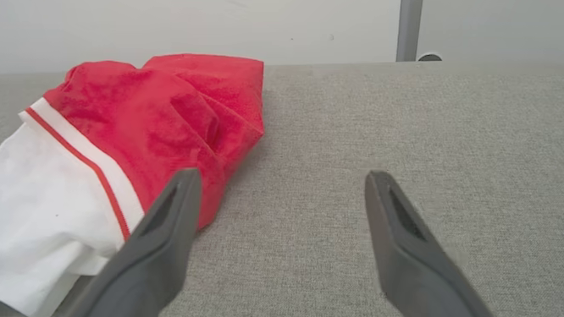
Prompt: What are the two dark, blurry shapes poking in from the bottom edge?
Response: The gripper's fingers

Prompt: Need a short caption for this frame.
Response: Gripper over a grey surface with crumpled cloth

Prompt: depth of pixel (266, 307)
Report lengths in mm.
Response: Around 233 mm

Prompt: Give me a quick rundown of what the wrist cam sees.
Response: A crumpled red and white piece of fabric lies on the left side of a grey textured surface. Two dark gripper fingers reach in from the bottom, and the rest of the surface is clear. A pale wall or panel with a grey vertical strip runs along the back.

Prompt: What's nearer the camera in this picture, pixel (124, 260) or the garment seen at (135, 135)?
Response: Pixel (124, 260)

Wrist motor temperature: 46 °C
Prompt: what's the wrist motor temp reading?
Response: 46 °C

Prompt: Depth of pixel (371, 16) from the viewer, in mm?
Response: Around 631 mm

